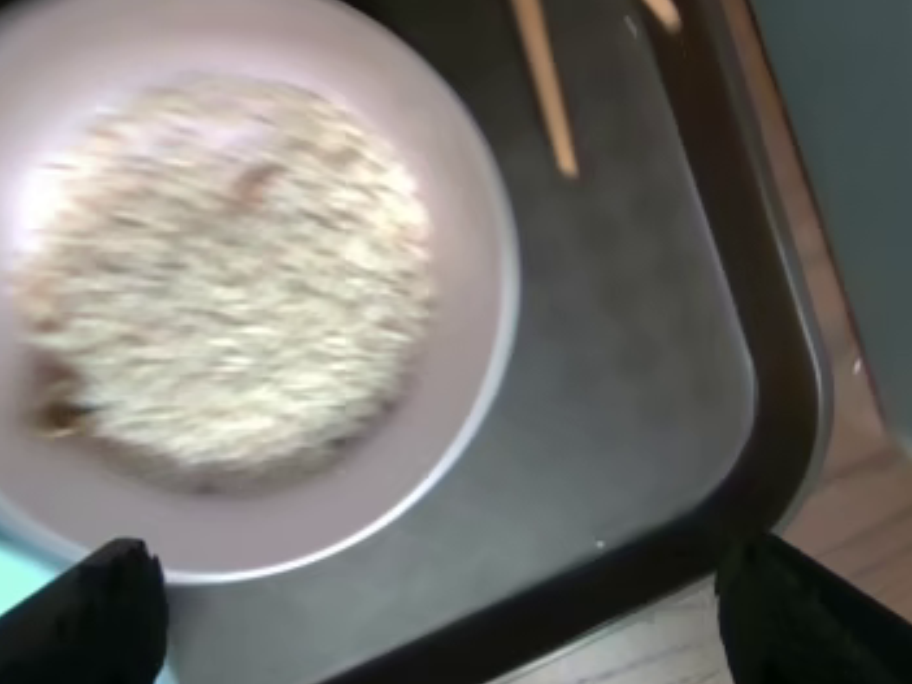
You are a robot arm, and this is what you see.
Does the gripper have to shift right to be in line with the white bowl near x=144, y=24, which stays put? no
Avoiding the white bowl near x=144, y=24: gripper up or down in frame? down
